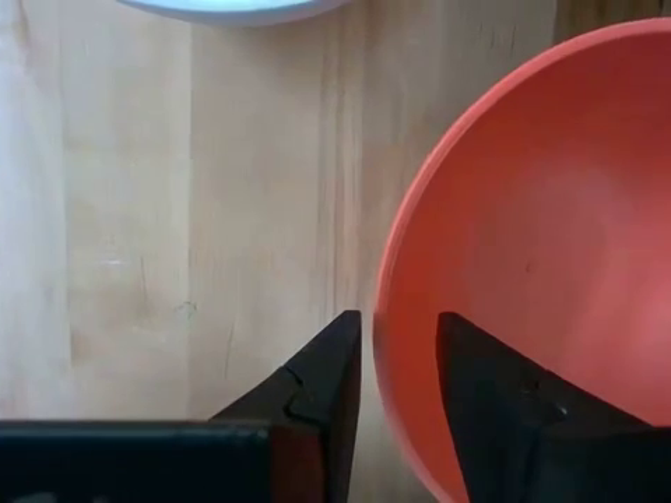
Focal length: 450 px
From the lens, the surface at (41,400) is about 18.5 cm away.
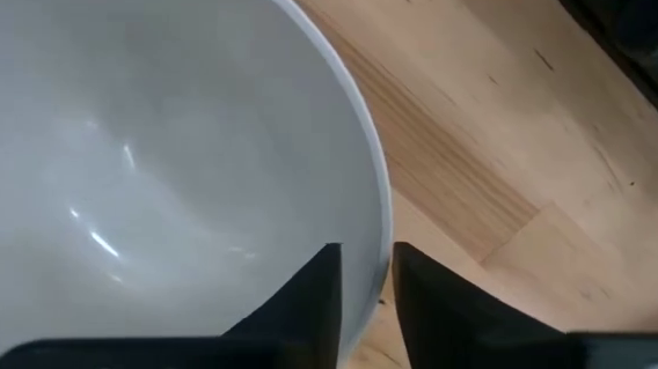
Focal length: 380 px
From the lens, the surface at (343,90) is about 10.9 cm away.
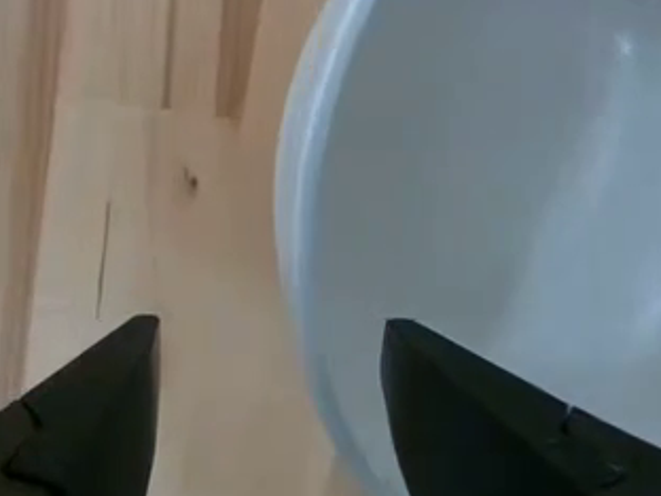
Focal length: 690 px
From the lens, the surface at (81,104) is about 15.0 cm away.
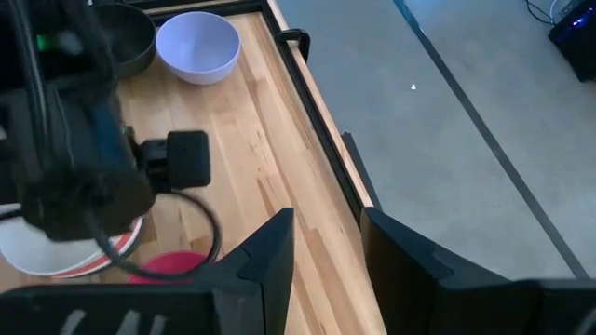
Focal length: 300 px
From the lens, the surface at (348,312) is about 47.8 cm away.
